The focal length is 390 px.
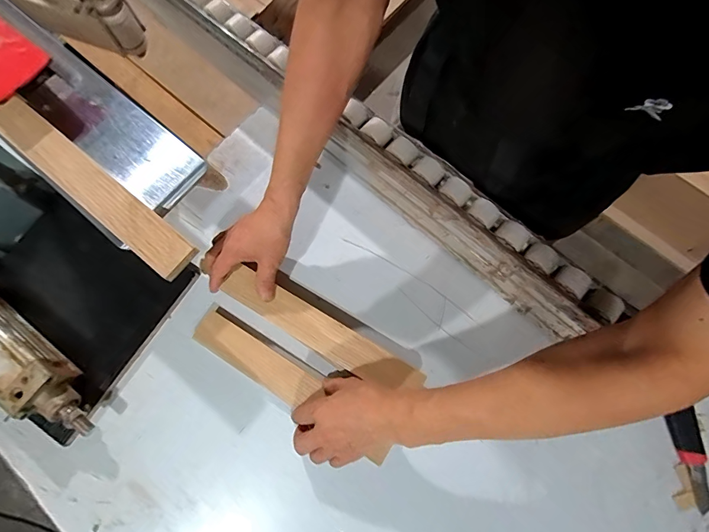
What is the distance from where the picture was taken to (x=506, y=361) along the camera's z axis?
20.95 inches

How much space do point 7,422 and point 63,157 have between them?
1.198ft

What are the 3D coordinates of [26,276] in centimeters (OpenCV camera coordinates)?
(-47.7, 1.5, 56.8)

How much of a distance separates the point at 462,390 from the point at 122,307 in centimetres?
46.6

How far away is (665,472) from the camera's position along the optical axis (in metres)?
0.498

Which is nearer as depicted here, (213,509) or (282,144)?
(282,144)

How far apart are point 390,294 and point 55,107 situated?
0.493m

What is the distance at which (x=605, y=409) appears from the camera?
306 mm

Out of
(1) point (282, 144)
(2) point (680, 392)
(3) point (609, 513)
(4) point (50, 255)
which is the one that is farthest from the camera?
(4) point (50, 255)

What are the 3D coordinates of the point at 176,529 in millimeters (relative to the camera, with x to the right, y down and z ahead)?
(-218, 324, 479)

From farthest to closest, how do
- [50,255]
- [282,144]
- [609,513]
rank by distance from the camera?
[50,255], [609,513], [282,144]

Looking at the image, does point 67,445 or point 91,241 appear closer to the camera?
point 67,445

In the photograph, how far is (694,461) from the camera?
0.492 meters

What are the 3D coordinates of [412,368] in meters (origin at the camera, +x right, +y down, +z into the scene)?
(0.074, 0.132, 0.503)

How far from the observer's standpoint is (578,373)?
321mm

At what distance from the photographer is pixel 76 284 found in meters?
0.568

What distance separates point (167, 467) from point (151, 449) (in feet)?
0.109

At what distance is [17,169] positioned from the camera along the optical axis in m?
0.558

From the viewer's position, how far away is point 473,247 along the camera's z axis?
49.9cm

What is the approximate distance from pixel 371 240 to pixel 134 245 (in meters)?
0.308

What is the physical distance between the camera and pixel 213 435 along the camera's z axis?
20.24 inches

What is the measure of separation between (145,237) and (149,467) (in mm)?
301

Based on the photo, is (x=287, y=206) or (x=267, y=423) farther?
(x=267, y=423)
